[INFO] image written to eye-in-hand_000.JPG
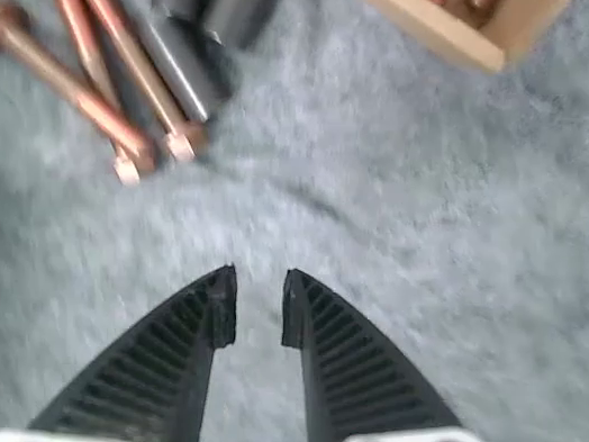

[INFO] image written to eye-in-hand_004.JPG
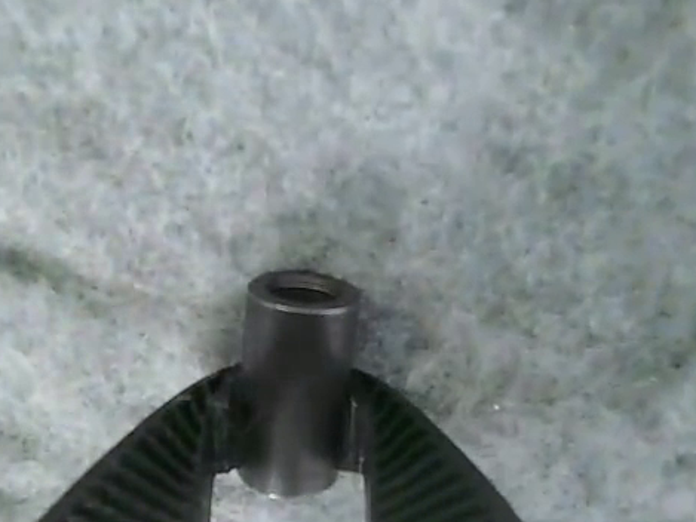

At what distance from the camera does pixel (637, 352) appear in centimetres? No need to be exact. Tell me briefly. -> About 13 cm.
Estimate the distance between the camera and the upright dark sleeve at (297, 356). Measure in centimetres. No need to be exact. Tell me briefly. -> That's 11 cm.
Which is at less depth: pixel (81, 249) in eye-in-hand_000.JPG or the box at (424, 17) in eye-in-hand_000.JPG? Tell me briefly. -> The box at (424, 17) in eye-in-hand_000.JPG is nearer.
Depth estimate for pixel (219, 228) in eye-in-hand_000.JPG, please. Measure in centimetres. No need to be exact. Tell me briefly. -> Looks like 21 cm.
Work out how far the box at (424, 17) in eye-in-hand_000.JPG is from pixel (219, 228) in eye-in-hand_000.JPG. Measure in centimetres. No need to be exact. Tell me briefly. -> 11 cm
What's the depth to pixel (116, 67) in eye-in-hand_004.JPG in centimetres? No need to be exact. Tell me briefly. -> Looks like 11 cm.
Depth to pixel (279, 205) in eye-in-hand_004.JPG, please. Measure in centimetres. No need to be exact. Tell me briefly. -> Estimated at 12 cm.
